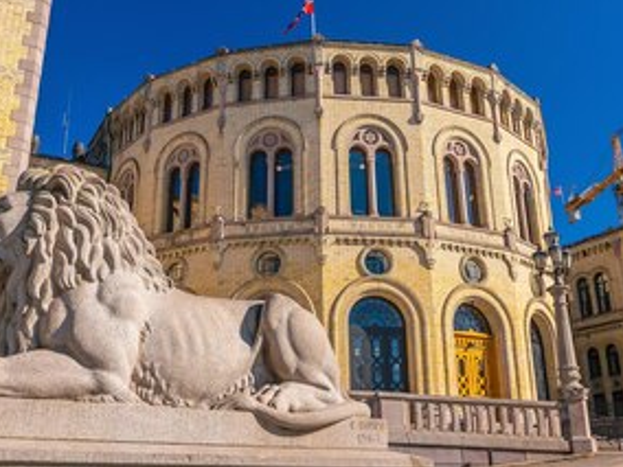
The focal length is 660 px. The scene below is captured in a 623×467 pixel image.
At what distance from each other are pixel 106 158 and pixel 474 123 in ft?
58.3

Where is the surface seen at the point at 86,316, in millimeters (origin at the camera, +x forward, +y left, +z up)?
(2968, 1037, -379)

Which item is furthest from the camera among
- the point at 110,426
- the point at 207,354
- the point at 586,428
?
the point at 586,428

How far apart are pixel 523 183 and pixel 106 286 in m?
28.0

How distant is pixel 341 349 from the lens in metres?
23.0

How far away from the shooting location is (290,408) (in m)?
3.25

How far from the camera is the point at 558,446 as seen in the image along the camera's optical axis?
652 inches

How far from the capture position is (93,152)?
34074 mm

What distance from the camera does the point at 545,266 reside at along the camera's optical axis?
27.5m

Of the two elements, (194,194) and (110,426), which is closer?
(110,426)

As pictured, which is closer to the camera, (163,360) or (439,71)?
(163,360)

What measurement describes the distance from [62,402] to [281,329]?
1.19m

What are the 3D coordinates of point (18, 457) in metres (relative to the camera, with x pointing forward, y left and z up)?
(2.41, 1.09, -0.82)

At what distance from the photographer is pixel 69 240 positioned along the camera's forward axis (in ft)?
10.3

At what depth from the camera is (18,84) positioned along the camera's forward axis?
12661 mm

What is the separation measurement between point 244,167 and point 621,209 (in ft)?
206

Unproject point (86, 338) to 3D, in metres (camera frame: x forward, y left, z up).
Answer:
(2.92, 1.02, -0.47)

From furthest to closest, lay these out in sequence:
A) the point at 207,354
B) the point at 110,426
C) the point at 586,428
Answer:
the point at 586,428, the point at 207,354, the point at 110,426

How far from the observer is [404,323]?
24.2 m

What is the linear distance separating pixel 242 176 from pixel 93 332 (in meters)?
22.8

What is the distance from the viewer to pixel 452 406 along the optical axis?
16.6 metres

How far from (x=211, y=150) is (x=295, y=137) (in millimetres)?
3406

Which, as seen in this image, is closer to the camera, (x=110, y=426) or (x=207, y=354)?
(x=110, y=426)
